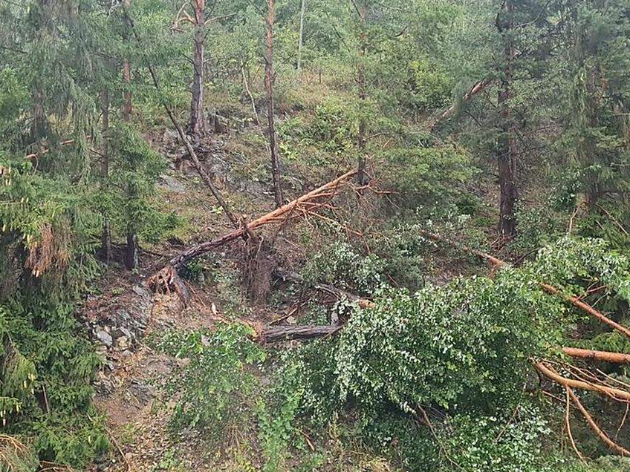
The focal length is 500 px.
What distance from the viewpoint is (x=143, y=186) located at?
862 cm

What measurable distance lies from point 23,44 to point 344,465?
7.44 metres

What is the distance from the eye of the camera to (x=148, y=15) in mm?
9984

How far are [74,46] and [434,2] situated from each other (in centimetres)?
791

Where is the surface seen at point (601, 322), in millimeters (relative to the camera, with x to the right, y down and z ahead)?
(4808, 1457, 8485)

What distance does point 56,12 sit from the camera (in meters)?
6.90

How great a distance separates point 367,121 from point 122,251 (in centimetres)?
573

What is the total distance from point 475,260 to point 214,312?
5750 mm

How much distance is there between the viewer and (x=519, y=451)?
6.23m

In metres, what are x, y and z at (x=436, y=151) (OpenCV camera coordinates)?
(2.53, -1.76, 10.46)

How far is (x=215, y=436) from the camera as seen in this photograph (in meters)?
6.97

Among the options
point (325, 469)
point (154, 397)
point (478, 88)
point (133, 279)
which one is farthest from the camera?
point (478, 88)

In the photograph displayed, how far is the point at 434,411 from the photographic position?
7.14 meters

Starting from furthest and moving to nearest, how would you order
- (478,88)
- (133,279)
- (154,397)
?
(478,88), (133,279), (154,397)

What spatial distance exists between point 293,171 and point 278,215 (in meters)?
3.50

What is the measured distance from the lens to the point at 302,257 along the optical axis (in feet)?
34.8

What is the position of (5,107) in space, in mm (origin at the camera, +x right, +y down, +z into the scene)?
(-4125, -1716, 6512)

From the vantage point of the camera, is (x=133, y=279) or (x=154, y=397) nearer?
(x=154, y=397)

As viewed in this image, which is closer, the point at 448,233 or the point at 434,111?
the point at 448,233

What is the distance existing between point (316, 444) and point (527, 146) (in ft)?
27.0

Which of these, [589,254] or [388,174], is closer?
[589,254]

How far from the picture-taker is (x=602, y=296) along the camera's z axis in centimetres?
847

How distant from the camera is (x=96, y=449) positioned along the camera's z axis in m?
6.55
